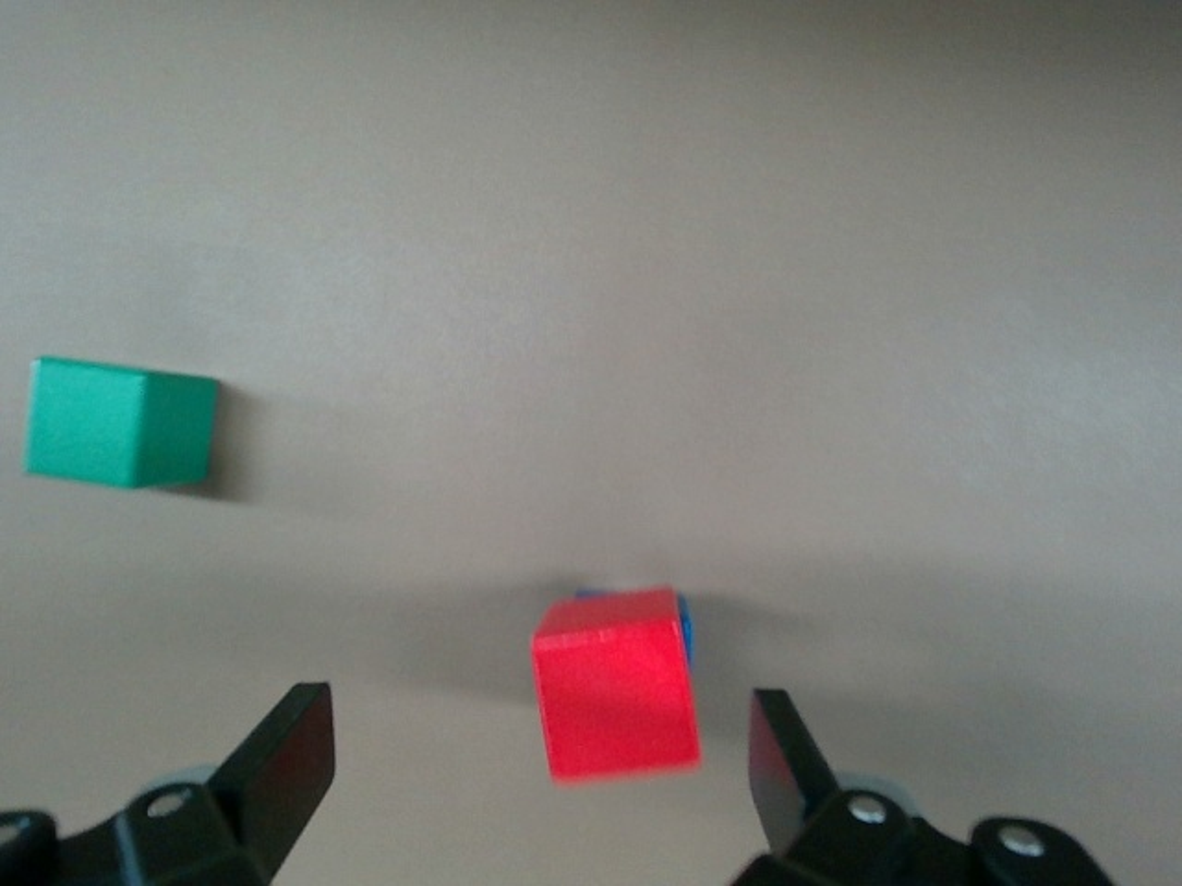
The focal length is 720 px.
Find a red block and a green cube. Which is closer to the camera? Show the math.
Red block: pixel (615, 683), depth ≈ 23.5 cm
Green cube: pixel (119, 421), depth ≈ 28.8 cm
Compare the depths: 23.5 < 28.8
Closer: red block
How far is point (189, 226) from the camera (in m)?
0.34
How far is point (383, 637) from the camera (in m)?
0.33
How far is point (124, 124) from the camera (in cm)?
33.6
